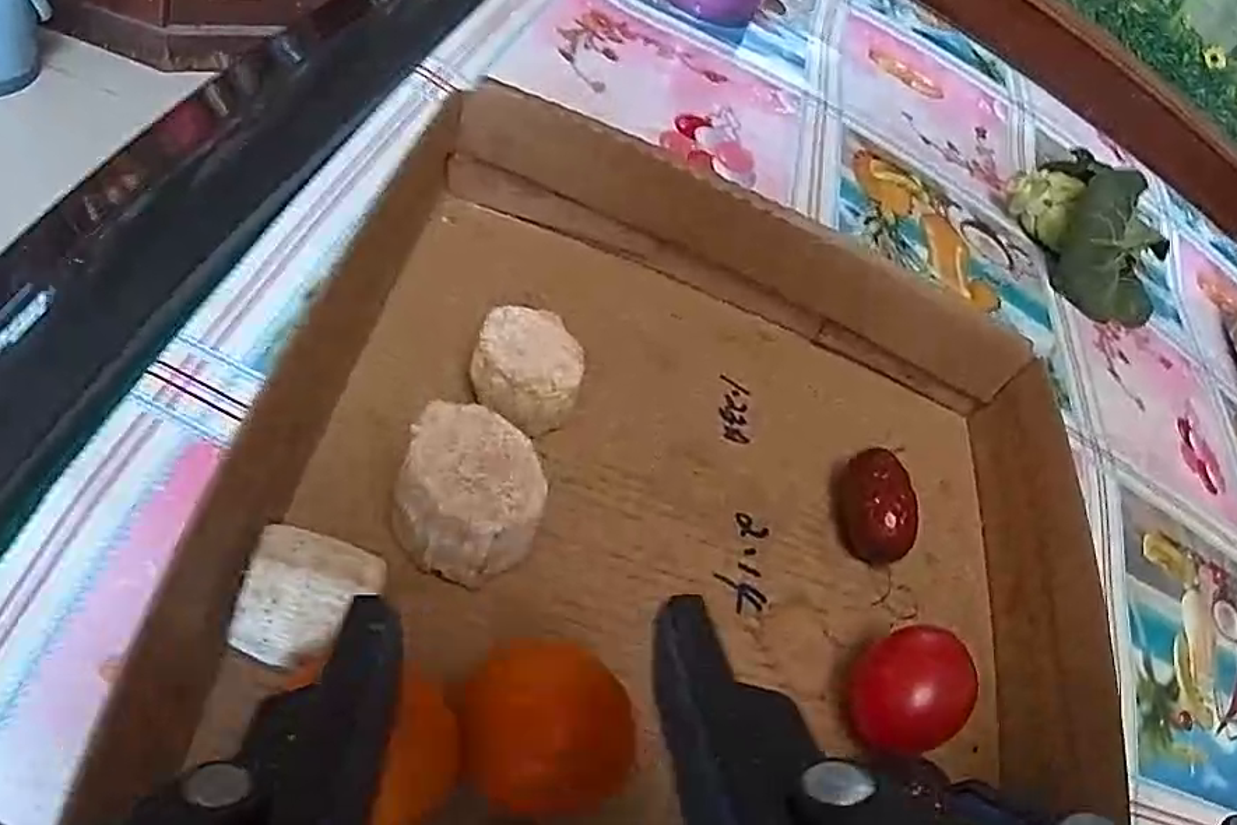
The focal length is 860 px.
Taking depth into account, the orange at <544, 711> and the cardboard tray at <699, 294> are 157 millimeters apart.
To grasp the orange at <544, 711>, the gripper must open about 29 millimeters.
The cardboard tray at <699, 294> lies at roughly 258 millimeters from the camera.
